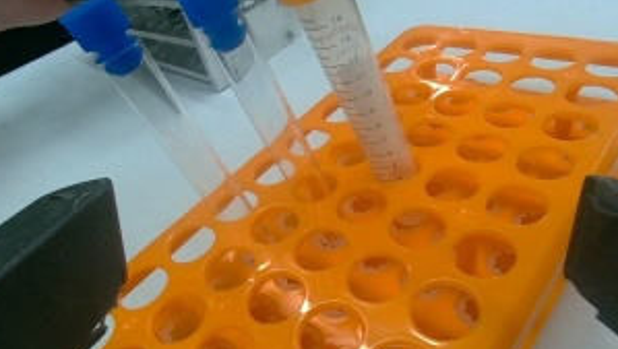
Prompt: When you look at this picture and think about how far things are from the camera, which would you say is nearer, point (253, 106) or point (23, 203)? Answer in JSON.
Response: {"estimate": "point (253, 106)"}

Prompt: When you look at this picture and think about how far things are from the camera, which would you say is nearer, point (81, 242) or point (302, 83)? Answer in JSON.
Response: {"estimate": "point (81, 242)"}

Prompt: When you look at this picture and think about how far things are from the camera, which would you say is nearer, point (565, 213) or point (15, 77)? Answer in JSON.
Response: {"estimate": "point (565, 213)"}

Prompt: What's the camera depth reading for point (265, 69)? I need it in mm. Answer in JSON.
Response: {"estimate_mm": 147}

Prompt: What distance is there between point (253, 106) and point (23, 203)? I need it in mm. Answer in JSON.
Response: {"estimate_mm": 244}

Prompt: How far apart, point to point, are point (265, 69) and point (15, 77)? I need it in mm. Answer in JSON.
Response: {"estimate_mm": 492}

